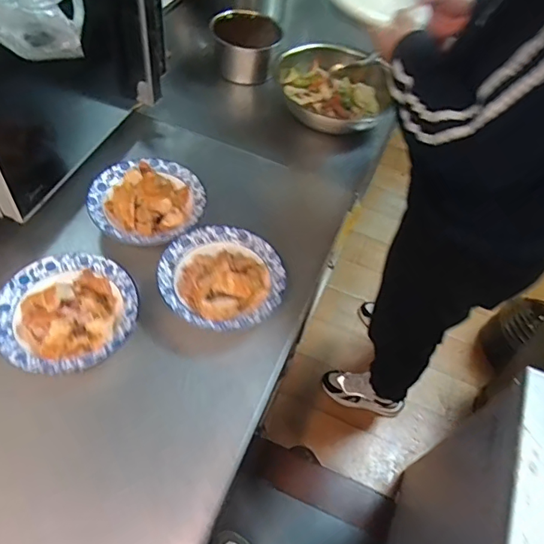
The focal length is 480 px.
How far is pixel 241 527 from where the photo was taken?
115.6 cm

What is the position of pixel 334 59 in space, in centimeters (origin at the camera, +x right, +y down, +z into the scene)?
(12.3, -42.3, 95.0)

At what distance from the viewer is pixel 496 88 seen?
51.2 centimetres

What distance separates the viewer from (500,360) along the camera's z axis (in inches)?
55.10

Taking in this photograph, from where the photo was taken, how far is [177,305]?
24.63 inches

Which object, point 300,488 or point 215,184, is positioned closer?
point 215,184

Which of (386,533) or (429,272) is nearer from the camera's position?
(429,272)

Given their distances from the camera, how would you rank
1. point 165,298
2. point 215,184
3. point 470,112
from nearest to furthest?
point 470,112 < point 165,298 < point 215,184

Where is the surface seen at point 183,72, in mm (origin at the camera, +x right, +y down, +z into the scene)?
(-179, -403, 964)

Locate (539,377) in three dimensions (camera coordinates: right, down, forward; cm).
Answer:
(43.6, 17.1, 77.9)

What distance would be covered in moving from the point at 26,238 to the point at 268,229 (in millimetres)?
393

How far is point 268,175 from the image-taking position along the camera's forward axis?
0.852m

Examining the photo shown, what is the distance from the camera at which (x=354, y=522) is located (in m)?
1.191

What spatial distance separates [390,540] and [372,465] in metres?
0.181

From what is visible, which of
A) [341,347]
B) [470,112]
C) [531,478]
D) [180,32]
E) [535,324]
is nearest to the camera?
[470,112]

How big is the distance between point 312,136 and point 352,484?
0.886 metres

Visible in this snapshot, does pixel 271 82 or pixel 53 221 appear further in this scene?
pixel 271 82

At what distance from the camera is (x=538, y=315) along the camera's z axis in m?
1.295

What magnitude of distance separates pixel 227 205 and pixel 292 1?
573 millimetres

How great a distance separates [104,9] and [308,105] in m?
0.379

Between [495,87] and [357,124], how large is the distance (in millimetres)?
416

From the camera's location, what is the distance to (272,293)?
655mm

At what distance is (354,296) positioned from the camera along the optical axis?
1548mm
